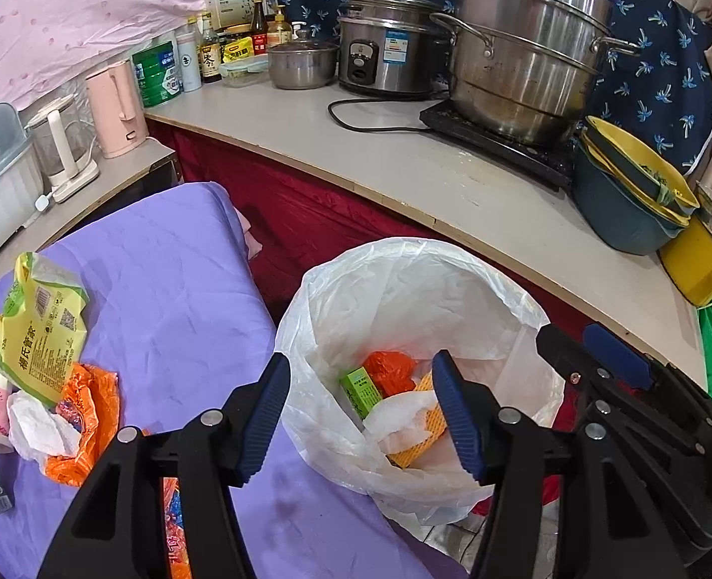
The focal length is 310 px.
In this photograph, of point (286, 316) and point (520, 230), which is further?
point (520, 230)

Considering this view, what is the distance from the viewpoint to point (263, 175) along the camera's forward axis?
1.908 ft

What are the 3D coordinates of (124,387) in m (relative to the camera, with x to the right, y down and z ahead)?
(-0.223, 0.097, 0.224)

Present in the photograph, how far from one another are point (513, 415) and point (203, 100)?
87.5cm

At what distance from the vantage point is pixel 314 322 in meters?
0.264

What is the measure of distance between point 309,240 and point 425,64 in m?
0.485

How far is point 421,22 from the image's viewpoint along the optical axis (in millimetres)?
463

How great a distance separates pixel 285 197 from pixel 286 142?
165 mm

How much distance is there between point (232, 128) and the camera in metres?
0.486

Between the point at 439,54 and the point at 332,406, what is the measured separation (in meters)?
0.733

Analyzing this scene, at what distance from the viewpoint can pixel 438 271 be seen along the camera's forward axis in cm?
33.8

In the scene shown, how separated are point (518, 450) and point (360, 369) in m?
0.368

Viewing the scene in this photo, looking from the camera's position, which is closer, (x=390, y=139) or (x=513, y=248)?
(x=513, y=248)

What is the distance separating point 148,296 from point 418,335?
1.151 ft

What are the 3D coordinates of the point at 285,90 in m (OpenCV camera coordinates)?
(-0.178, -0.490, 0.634)

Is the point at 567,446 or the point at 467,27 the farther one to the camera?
the point at 467,27

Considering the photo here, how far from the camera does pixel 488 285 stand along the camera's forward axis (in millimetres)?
315

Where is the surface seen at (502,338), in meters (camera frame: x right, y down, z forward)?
(0.167, 0.058, 0.322)

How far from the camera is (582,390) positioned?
0.097m

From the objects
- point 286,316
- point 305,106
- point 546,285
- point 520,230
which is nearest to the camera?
point 286,316

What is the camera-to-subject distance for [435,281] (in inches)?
13.79

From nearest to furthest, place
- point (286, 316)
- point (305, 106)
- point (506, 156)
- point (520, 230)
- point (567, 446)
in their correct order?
point (567, 446)
point (286, 316)
point (520, 230)
point (506, 156)
point (305, 106)

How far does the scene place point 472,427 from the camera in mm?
76
